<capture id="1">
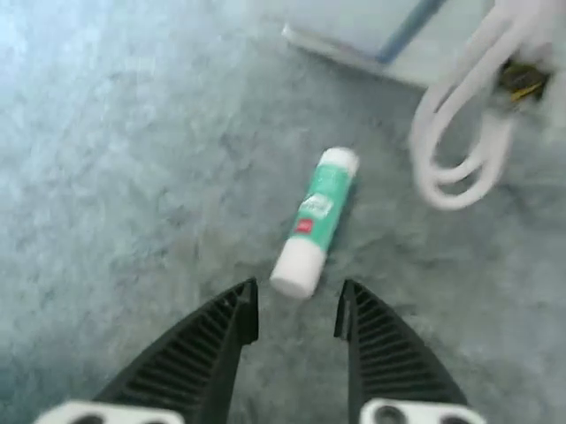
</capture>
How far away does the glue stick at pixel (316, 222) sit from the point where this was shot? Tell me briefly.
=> 18.7 centimetres or so.
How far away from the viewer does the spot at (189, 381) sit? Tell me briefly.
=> Looks like 8.5 centimetres.
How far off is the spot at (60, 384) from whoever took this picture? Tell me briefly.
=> Roughly 16.0 centimetres from the viewpoint.
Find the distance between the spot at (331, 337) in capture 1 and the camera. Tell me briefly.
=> About 17.9 centimetres from the camera.
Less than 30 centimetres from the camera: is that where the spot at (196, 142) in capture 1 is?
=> yes
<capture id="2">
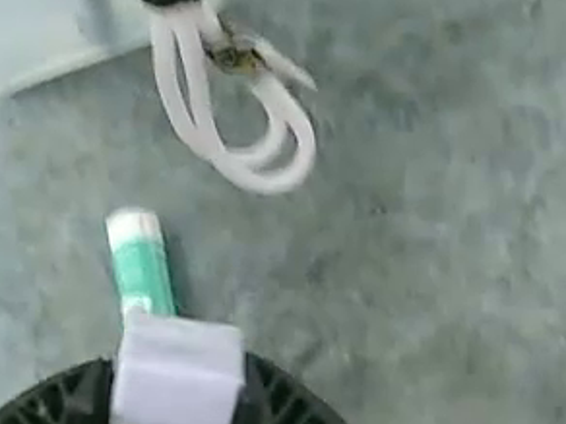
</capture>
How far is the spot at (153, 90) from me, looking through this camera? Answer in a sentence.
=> It's about 36.8 centimetres away.
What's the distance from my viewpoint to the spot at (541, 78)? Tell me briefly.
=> 32.6 centimetres or so.
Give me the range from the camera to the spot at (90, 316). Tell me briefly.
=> Depth: 33.0 centimetres.
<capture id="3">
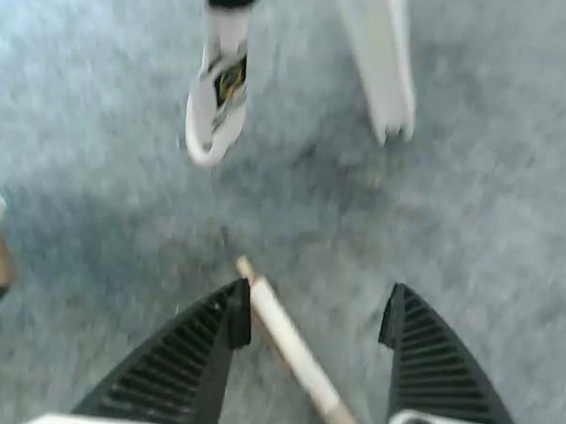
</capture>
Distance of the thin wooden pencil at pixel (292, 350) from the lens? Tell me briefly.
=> 19.7 centimetres or so.
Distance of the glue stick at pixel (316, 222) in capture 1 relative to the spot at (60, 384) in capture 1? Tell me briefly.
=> Estimated: 12.6 centimetres.
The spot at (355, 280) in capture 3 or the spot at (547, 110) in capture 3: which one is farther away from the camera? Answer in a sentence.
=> The spot at (547, 110) in capture 3 is the more distant one.
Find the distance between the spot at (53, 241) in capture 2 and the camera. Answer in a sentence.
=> Its depth is about 34.8 centimetres.
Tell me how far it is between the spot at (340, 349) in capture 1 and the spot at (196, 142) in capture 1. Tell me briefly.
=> Around 13.0 centimetres.
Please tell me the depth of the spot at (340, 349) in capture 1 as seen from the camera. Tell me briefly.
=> Looks like 17.7 centimetres.
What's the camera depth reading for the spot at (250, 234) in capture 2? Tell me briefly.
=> About 32.8 centimetres from the camera.
